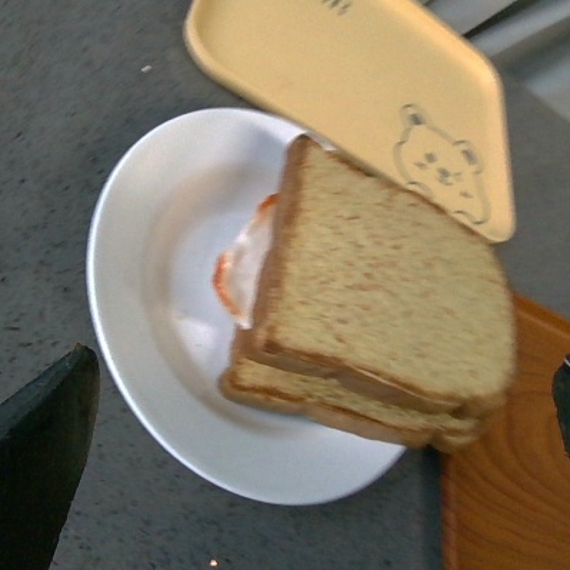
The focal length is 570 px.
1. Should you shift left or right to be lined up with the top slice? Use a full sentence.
The lateral correction needed for the top slice is to the right.
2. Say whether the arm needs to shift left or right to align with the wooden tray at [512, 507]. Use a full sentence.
In the photo, the wooden tray at [512, 507] is found to the right of the gripper.
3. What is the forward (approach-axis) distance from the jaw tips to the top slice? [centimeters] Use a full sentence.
The gripper's remaining advance to be level with the top slice is 14.3 cm.
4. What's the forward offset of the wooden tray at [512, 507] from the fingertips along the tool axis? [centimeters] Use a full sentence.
Projected onto the approach axis, the distance from the fingertips to the wooden tray at [512, 507] comes to 14.4 cm.
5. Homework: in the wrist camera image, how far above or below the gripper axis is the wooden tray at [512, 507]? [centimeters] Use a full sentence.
In the end effector frame, the vertical misalignment between the approach axis and the wooden tray at [512, 507] is 24.4 cm down.
